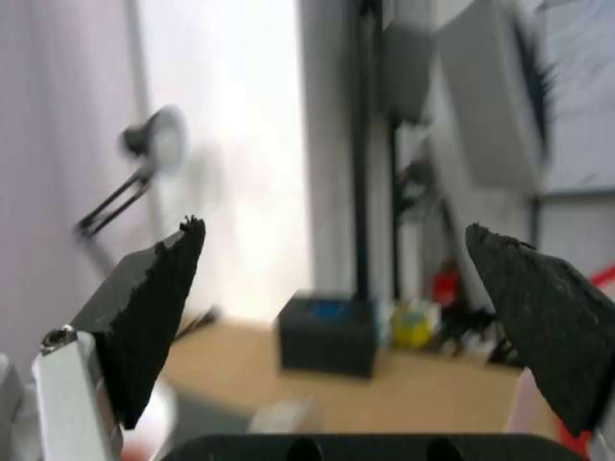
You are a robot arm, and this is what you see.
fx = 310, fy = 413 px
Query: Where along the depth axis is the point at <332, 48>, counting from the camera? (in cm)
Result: 86.6
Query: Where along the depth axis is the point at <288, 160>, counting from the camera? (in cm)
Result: 78.0
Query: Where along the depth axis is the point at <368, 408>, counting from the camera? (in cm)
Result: 57.4
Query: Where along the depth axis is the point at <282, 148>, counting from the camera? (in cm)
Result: 78.3
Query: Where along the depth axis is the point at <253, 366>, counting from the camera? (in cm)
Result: 72.0
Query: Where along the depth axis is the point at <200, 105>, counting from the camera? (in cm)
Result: 88.3
